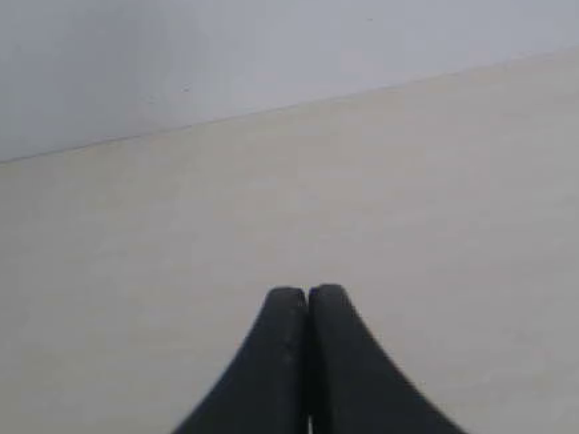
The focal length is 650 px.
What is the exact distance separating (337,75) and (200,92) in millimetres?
149

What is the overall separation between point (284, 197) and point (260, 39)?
19.9 centimetres

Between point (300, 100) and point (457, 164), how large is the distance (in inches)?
8.73

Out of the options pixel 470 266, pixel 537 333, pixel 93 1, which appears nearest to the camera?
pixel 537 333

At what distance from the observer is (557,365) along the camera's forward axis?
0.354m

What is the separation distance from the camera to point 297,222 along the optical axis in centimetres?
51.8

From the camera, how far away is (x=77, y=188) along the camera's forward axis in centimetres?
65.1

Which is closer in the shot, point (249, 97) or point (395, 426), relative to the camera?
point (395, 426)

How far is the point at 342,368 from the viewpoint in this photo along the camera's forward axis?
90 mm

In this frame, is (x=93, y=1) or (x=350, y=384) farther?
(x=93, y=1)

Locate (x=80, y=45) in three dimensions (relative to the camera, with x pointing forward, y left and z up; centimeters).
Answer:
(66.4, 21.4, 17.5)

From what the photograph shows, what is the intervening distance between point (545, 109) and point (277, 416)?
0.571 meters

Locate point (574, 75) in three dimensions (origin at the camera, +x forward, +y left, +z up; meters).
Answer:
(0.631, -0.278, 0.138)

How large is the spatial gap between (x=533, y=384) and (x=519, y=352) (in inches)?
0.88

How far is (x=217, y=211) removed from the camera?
560 millimetres

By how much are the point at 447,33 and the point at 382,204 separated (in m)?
0.244

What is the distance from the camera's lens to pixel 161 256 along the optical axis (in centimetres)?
52.0

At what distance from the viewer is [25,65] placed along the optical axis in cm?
67.8

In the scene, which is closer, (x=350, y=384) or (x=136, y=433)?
(x=350, y=384)

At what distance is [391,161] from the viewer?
0.566 metres

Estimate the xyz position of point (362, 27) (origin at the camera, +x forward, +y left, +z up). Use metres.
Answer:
(0.653, -0.075, 0.193)

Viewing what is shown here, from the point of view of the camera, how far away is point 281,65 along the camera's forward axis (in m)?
0.678

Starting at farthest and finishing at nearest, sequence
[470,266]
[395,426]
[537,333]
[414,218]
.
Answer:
[414,218], [470,266], [537,333], [395,426]
